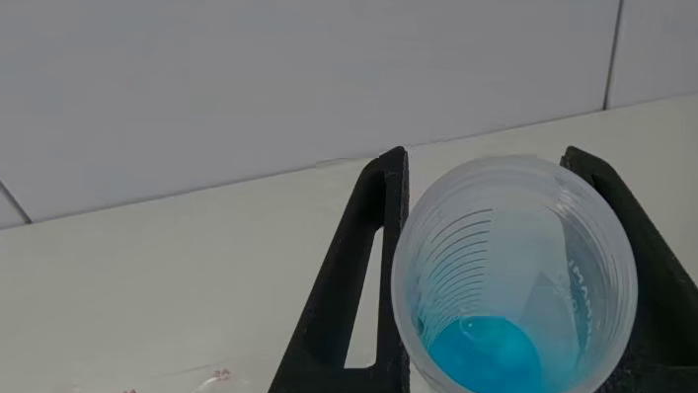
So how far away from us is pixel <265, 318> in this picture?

The depth is 374mm.

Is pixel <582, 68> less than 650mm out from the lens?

Yes

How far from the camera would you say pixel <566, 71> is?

The depth is 421mm.

